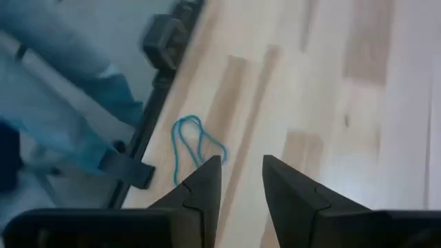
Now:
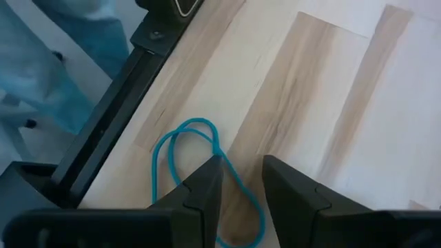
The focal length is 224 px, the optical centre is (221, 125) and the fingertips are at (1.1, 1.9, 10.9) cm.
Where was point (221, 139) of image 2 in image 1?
[201, 123]
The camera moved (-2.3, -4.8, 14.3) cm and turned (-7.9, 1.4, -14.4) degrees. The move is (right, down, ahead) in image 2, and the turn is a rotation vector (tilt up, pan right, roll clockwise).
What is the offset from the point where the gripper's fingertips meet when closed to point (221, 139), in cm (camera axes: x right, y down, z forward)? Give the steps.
Match in image 1: (201, 123)
Lens distortion: small
With the camera's turn undone = (201, 123) rotated by (7.9, -1.4, 14.4) degrees = (200, 86)
Disparity in y = 86 - 139 = -53 px
Pixels from centre = 86 - 125 = -39 px
Depth = (focal length * move down - pixels from centre * move ahead) / disparity = (224 * (-4.8) - (-39) * 14.3) / (-53) = (-1075.2 - (-557.7)) / (-53) = -517.5 / (-53) = 9.8 cm
Right of the camera = (x - centre x) * depth / focal length = (221 - 221) * 9.8 / 224 = 0.0 cm
Down from the camera = (y - centre y) * depth / focal length = (139 - 125) * 9.8 / 224 = 0.6 cm
Offset = (right, down, depth) - fingertips = (0.0, 0.6, 9.8) - (1.1, 1.9, 10.9) = (-1.1, -1.3, -1.1) cm
Between the fingers? maybe
